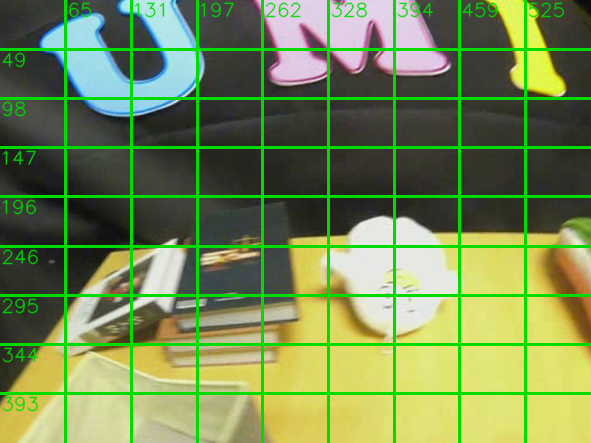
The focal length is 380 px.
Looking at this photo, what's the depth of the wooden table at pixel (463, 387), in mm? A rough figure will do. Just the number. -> 421
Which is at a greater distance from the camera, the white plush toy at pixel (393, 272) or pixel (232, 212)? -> pixel (232, 212)
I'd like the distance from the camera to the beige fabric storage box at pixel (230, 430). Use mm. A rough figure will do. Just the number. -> 243
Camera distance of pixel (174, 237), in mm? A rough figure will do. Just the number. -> 866
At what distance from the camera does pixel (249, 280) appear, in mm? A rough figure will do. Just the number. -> 501
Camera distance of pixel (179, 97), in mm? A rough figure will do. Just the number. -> 717
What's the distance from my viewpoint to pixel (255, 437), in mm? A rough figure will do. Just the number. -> 296
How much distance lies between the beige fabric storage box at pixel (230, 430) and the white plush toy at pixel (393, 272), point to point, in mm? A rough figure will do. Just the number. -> 331
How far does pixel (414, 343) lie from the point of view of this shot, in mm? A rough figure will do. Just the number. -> 503
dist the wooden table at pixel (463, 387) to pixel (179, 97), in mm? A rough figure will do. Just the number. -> 734
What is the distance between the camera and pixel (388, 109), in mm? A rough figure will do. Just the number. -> 721
